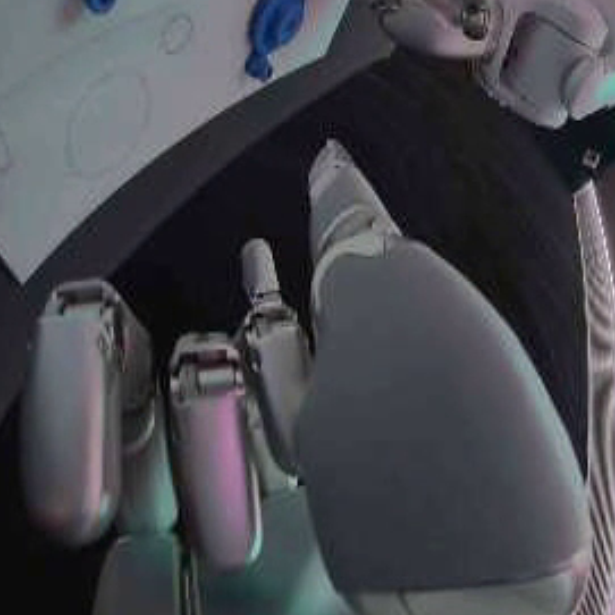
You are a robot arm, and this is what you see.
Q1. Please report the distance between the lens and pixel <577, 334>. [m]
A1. Pixel <577, 334> sits about 1.280 m away.

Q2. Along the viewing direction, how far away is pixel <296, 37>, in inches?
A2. 11.2 in.

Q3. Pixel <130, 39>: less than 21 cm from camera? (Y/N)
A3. Y

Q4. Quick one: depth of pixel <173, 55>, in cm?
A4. That's 17.2 cm.

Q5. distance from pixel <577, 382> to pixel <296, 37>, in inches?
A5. About 67.5 in.

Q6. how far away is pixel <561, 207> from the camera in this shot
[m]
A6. Looks like 1.733 m.

